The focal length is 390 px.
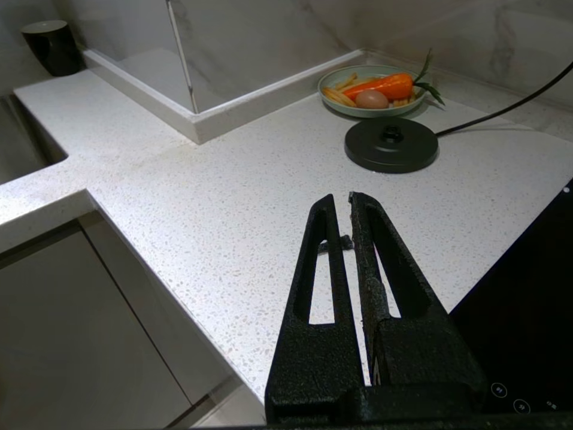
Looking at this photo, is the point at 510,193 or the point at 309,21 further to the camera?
the point at 309,21

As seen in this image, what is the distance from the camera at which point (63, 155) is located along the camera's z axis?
653mm

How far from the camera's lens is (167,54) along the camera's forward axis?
1.878 feet

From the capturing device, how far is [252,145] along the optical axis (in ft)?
1.963

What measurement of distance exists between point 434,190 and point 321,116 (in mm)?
252

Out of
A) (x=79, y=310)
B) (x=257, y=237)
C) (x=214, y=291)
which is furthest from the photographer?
(x=79, y=310)

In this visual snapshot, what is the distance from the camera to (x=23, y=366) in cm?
63.6

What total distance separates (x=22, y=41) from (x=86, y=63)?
5.67 inches

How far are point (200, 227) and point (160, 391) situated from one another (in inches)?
23.78

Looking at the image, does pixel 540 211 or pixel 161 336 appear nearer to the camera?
pixel 540 211

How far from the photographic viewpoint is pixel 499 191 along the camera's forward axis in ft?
1.537

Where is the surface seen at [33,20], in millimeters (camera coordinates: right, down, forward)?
(-541, -419, 874)

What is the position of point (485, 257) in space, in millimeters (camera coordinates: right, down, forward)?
(212, 45, 393)

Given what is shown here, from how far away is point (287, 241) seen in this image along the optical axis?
438 mm

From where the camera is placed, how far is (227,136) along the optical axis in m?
0.627

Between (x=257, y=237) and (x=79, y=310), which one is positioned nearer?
(x=257, y=237)

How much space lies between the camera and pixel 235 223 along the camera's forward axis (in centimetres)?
47.1

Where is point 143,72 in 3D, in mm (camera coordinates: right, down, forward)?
(-242, -243, 680)

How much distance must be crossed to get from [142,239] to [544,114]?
60.9 cm

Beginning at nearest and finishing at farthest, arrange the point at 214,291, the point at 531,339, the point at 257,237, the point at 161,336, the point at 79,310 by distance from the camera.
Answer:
the point at 531,339, the point at 214,291, the point at 257,237, the point at 79,310, the point at 161,336

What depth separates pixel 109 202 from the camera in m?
0.525

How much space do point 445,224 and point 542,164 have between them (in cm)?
20.1

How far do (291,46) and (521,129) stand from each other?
399 mm
